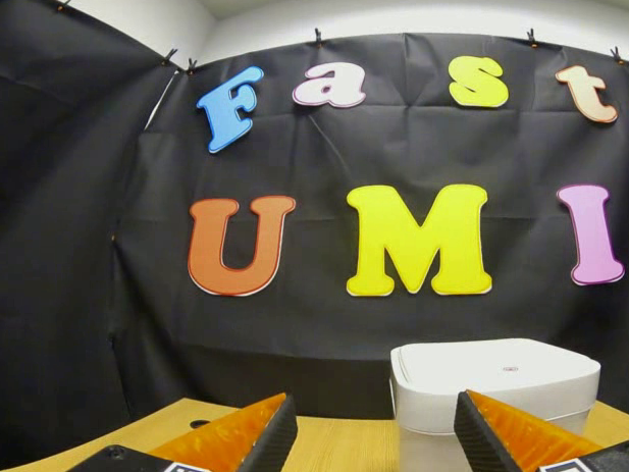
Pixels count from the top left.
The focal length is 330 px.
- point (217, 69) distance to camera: 96.5cm
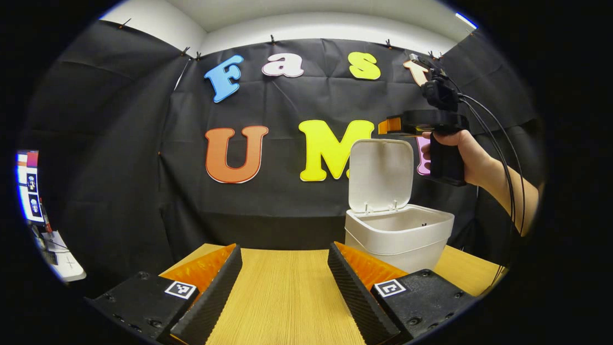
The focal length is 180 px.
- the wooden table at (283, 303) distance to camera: 32.8cm
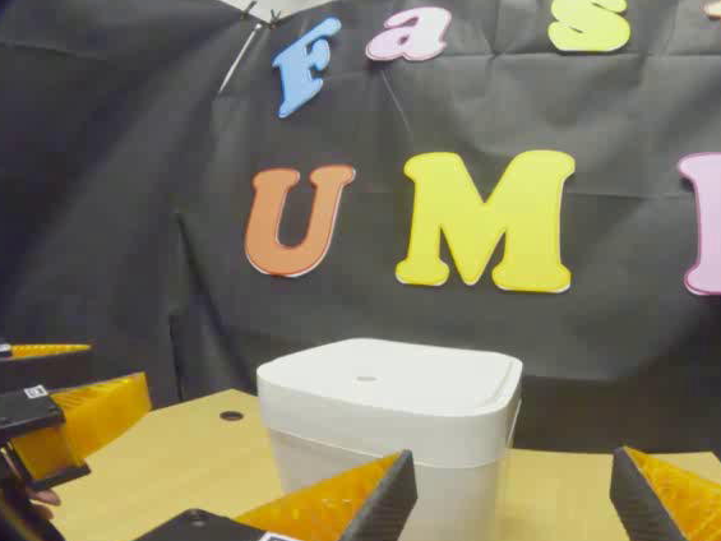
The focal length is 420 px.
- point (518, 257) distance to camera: 71.4cm
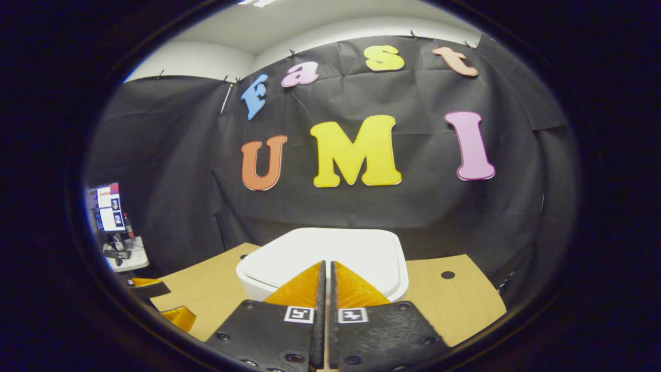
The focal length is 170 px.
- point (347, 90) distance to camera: 60.9cm
